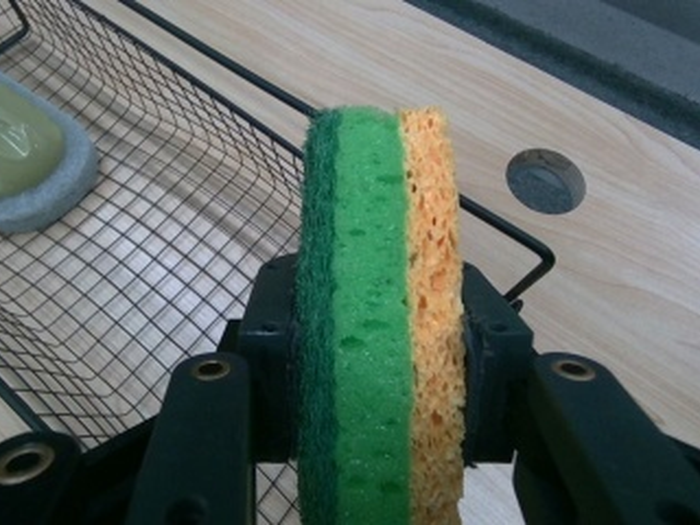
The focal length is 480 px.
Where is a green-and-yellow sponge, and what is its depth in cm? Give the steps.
Position in the image: (379, 318)
Edges: (298, 315), (462, 315)
Apparent size = 462 - 298 = 164 px
True size ≈ 2.7 cm
Distance = focal length · true size / apparent size = 480 · 2.7 / 164 = 7.9 cm
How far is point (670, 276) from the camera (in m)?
0.268
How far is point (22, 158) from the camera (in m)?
0.252
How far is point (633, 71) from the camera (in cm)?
110.9
